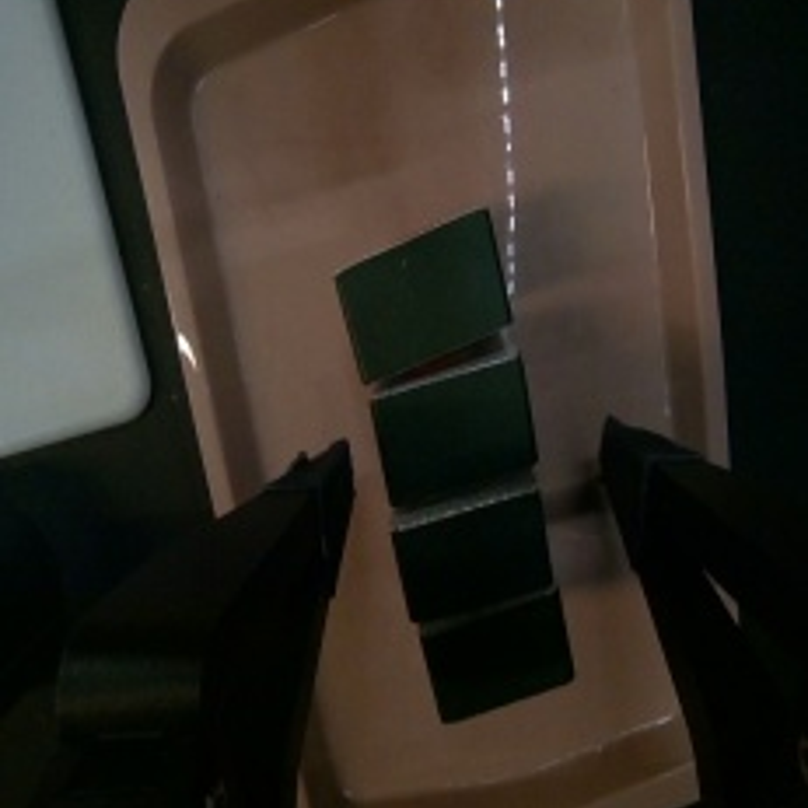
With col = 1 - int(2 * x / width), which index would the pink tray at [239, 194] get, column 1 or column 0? column 1
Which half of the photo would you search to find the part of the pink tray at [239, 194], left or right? left
